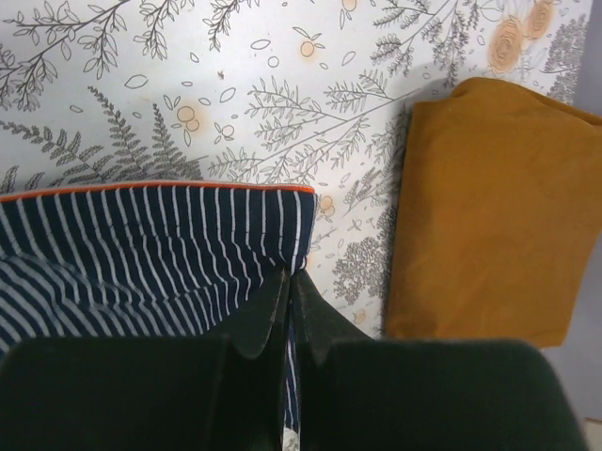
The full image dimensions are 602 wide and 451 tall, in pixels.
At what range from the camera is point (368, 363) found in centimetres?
3.2

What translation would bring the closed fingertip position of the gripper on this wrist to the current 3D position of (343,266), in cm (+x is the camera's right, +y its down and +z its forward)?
(4.0, 1.1, 13.6)

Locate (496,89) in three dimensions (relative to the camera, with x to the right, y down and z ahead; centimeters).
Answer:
(13.1, -9.0, 23.6)

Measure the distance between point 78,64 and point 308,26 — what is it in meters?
0.118

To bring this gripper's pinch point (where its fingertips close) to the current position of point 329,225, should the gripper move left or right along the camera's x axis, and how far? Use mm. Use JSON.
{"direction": "right", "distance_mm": 27}

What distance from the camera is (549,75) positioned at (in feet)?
1.062

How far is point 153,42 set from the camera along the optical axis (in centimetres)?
17.0

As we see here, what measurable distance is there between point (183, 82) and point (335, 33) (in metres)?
0.093

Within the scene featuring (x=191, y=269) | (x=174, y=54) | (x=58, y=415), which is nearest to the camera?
(x=58, y=415)

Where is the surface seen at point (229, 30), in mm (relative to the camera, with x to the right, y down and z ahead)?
(-32, -100, 184)

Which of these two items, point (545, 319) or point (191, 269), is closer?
point (191, 269)

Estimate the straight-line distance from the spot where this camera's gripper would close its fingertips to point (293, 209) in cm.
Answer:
3.1

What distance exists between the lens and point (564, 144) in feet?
0.861

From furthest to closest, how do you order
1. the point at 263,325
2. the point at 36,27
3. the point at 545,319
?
the point at 545,319 → the point at 36,27 → the point at 263,325

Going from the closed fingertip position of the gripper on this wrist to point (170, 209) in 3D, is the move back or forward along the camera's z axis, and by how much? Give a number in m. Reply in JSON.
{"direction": "forward", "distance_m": 0.042}

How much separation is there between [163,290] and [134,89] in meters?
0.107

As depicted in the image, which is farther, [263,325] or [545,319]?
[545,319]

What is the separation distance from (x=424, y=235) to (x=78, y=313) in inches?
8.95

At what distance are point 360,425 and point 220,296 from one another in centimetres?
19.4

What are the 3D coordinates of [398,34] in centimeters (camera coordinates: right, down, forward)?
(6.6, -12.4, 23.2)

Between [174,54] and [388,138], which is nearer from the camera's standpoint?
[174,54]

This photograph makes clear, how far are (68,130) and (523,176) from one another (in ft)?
0.963

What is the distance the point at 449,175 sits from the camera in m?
0.249

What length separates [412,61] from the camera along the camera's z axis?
245 millimetres

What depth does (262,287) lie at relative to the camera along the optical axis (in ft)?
0.377

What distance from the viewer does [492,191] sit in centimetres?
26.9

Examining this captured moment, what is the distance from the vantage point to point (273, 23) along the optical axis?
0.193 metres
